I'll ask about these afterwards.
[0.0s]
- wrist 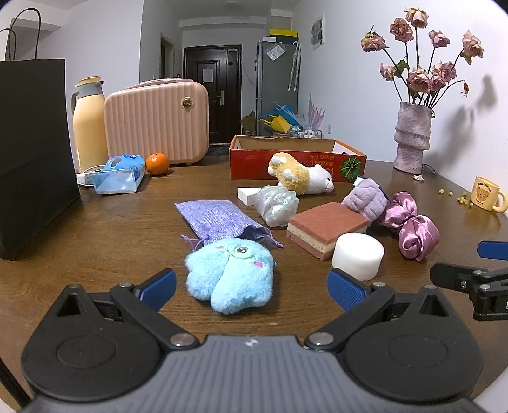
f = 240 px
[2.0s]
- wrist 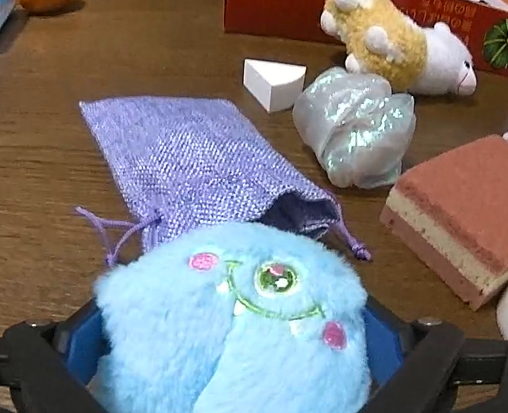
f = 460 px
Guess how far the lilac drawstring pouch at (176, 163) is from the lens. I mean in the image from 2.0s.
19.2cm

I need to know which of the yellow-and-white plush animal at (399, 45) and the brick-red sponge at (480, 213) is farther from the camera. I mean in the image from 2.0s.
the yellow-and-white plush animal

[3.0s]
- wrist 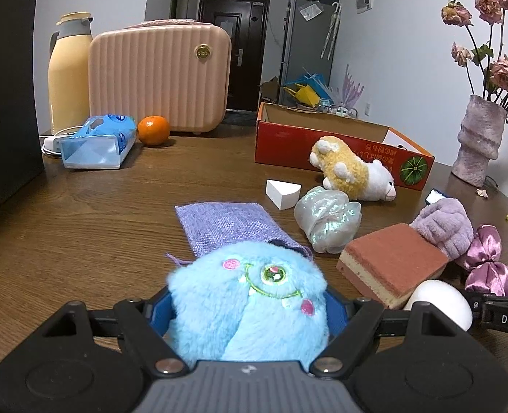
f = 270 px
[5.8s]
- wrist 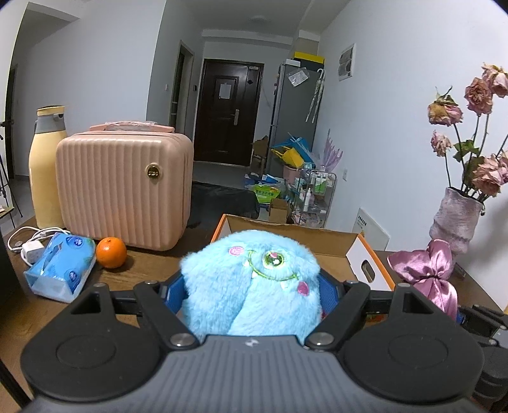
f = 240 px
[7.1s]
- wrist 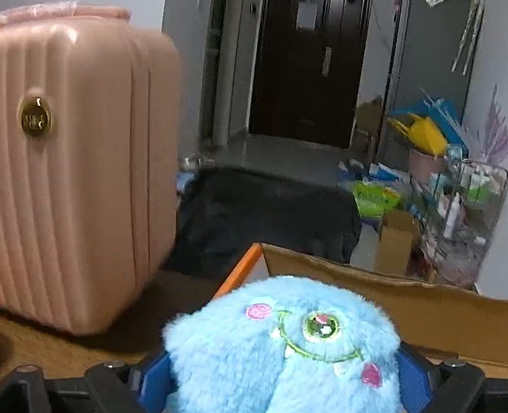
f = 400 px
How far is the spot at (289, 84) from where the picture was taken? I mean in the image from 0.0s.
281.1cm

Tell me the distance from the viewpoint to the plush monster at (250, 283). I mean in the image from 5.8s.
11.4cm

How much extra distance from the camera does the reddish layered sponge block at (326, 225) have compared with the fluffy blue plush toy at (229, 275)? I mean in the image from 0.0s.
8.3cm

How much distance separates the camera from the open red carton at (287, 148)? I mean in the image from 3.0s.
42.4cm

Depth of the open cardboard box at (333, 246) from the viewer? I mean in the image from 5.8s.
54.6cm

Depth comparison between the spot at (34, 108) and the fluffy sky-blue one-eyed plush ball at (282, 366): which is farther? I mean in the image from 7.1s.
the spot at (34, 108)

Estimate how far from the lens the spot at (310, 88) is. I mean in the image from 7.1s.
432.9cm

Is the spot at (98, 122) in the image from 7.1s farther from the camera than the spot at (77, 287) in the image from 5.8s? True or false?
false

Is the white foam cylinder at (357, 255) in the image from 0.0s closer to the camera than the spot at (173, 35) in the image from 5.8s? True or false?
true

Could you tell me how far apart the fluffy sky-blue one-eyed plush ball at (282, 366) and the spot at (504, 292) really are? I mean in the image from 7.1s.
163.4cm

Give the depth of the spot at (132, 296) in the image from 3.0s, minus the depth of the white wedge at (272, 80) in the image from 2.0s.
-10.6cm

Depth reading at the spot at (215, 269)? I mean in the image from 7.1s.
101.3cm

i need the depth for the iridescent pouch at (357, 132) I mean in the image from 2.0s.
22.6cm

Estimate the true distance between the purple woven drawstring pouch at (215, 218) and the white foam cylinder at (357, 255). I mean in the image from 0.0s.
17.4cm

